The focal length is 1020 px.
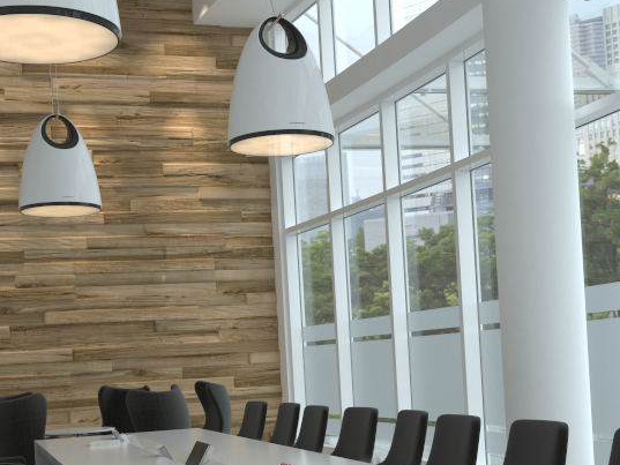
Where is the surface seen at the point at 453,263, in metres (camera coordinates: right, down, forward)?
(1.49, 0.33, 10.66)

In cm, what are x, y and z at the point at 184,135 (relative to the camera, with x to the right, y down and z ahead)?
(-177, -135, 1468)

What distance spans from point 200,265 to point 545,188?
7515mm

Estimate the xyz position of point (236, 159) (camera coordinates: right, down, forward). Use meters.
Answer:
(-1.06, -1.03, 14.89)

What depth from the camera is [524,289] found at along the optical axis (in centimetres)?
775

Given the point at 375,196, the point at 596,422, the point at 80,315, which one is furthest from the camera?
the point at 80,315

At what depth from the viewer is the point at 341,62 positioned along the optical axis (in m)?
13.3

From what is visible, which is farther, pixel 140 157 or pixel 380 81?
pixel 140 157

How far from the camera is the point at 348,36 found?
13138 mm

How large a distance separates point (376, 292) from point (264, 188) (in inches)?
127

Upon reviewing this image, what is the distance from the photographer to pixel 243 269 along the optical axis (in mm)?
14686

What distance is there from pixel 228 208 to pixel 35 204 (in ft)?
13.9

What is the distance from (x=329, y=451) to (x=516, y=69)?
6.36 meters

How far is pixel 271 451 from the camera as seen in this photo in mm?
6531

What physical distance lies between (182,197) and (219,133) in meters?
1.08

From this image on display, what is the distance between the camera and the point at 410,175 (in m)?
11.6

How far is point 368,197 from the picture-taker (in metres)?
12.2

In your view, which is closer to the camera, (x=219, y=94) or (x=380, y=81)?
(x=380, y=81)

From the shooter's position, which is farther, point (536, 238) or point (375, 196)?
point (375, 196)

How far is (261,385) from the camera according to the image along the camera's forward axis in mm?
14530

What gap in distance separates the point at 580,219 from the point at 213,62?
8.12 m

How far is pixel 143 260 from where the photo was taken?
14.3m

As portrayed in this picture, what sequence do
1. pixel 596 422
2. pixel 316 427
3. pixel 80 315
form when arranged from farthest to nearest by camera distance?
pixel 80 315 > pixel 596 422 > pixel 316 427
